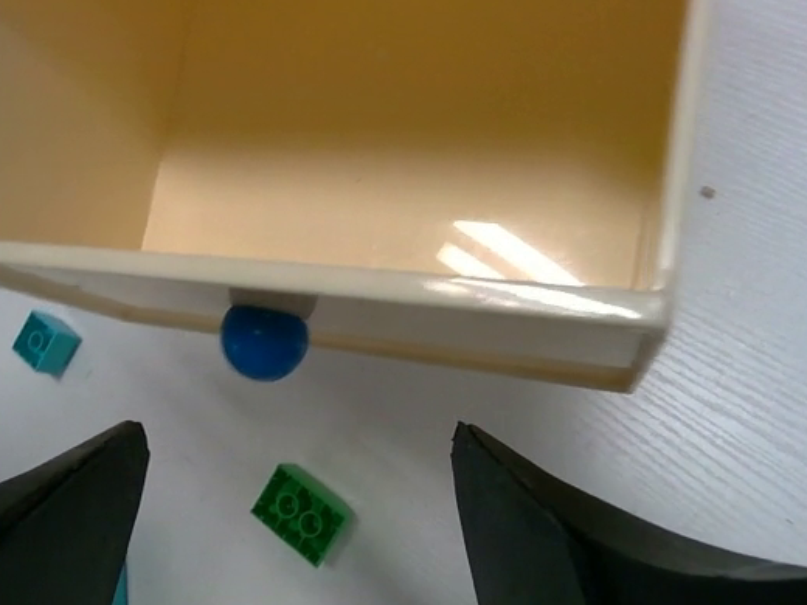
Q: If you ran a tape measure from the lens to each object, which of the blue knob or the small teal brick at (x=47, y=343) would give the smaller reading? Answer in JSON.
A: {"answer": "the blue knob"}
Q: Sliding the small teal brick at (x=47, y=343) away from the green lego at (x=301, y=511)? Push it right or left, as the camera sees it? Answer in JSON.
A: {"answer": "left"}
Q: Slicing the image top to bottom at a point between the small teal brick at (x=47, y=343) and the blue knob, would the blue knob be in the right or left half? Answer in JSON.
A: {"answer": "right"}
